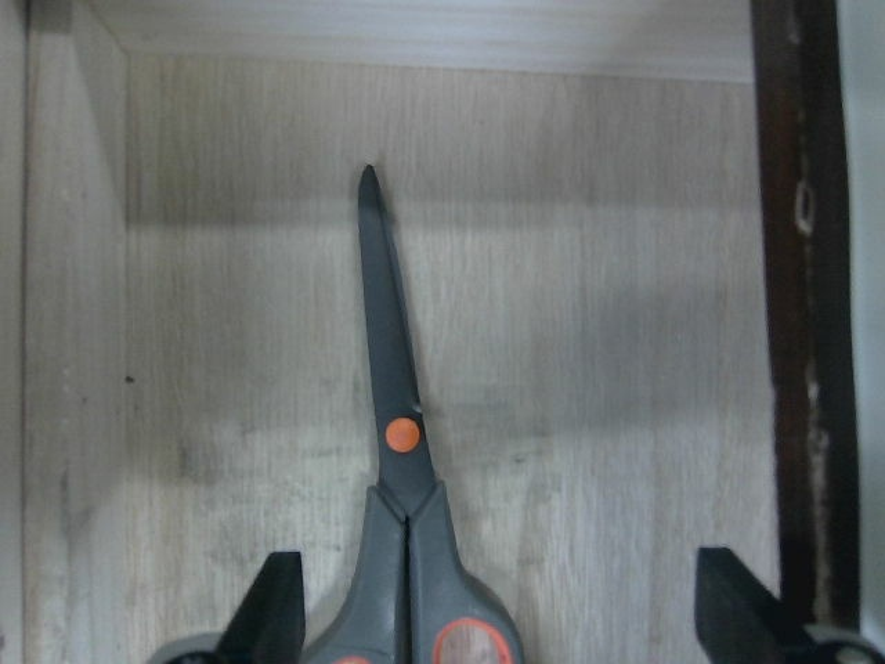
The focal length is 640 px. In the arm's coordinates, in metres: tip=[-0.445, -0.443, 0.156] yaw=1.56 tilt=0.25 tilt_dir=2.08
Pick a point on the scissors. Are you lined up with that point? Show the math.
Scissors: at (412, 594)
Going straight down, the gripper lands at: (461, 525)
Offset right in the image ≈ -0.016 m
Offset up in the image ≈ -0.017 m
Image right, in the arm's axes = (cos(yaw), sin(yaw)) = (cos(1.56), sin(1.56)) = (0.011, 1.000)
Image up, in the arm's axes = (-sin(yaw), cos(yaw)) = (-1.000, 0.011)
Move = offset right * image right + offset up * image up = -0.016 * (0.011, 1.000) + (-0.017) * (-1.000, 0.011) = (0.017, -0.016) m
Goal = tip + move = (-0.445, -0.443) + (0.017, -0.016) = (-0.428, -0.459) m
Distance to move = sqrt(0.017^2 + (-0.016)^2) = 0.023 m
Lined up (within 0.02 m)? 0.023 >= 0.02, so no
